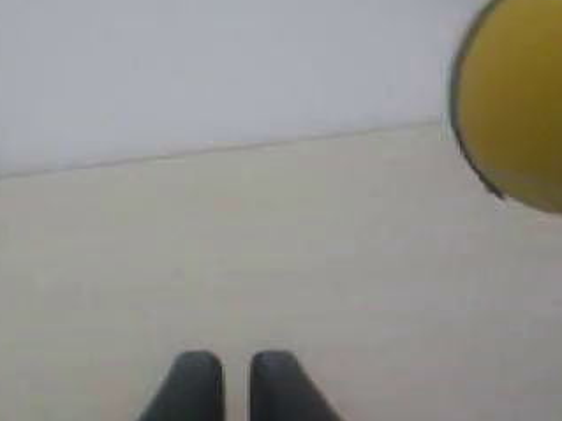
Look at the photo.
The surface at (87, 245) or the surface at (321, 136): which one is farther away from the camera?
The surface at (321, 136)
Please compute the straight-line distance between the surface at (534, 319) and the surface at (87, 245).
286mm
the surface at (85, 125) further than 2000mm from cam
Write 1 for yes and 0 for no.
0
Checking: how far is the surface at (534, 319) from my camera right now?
459mm
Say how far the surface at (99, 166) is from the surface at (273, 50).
163mm
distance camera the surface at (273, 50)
635mm
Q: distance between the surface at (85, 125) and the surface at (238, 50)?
129mm
